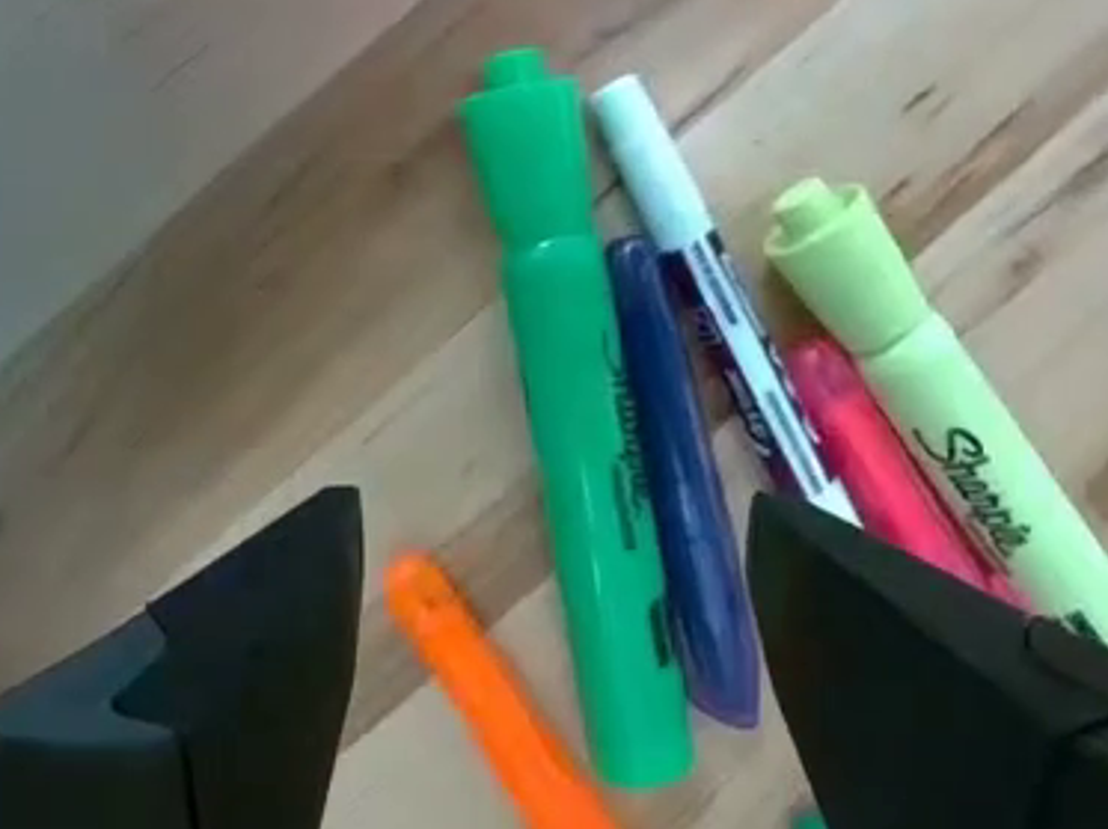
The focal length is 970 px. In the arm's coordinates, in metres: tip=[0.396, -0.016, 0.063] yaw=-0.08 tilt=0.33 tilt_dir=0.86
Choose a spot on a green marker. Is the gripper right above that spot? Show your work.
Green marker: at (574, 453)
Going straight down, the gripper lands at: (480, 458)
Gap right in the picture: about 0.012 m
Gap up in the picture: about 0.003 m
Picture right, in the arm's axes = (cos(yaw), sin(yaw)) = (cos(-0.08), sin(-0.08)) = (0.997, -0.080)
Picture up, in the arm's axes = (-sin(yaw), cos(yaw)) = (0.080, 0.997)
Move = gap right * picture right + gap up * picture up = 0.012 * (0.997, -0.080) + 0.003 * (0.080, 0.997) = (0.012, 0.002) m
New position = tip + move = (0.396, -0.016) + (0.012, 0.002) = (0.408, -0.014) m
Distance to move = sqrt(0.012^2 + 0.002^2) = 0.012 m
Lined up (within 0.02 m)? 0.012 < 0.02, so yes
